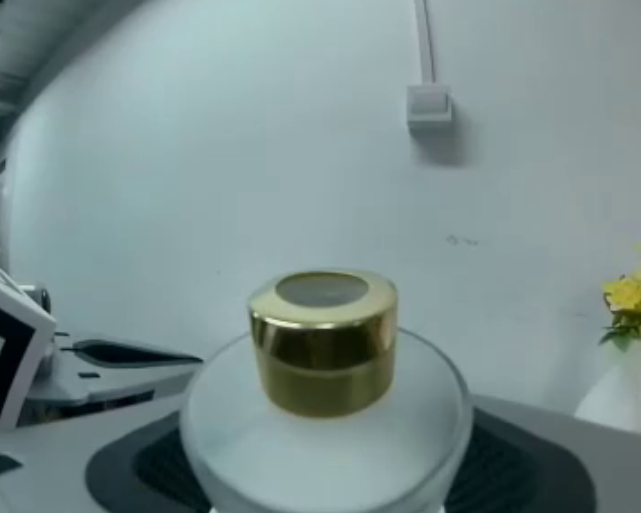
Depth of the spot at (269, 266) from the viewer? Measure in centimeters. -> Its depth is about 62.7 cm.
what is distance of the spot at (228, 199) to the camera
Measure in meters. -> I'd say 0.663 m.
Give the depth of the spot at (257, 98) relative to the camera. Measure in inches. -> 24.6 in or so.
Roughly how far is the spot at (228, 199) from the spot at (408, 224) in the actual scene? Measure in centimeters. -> It comes to 44.0 cm.
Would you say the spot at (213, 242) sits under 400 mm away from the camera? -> No
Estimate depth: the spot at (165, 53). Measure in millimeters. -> 757 mm, roughly.
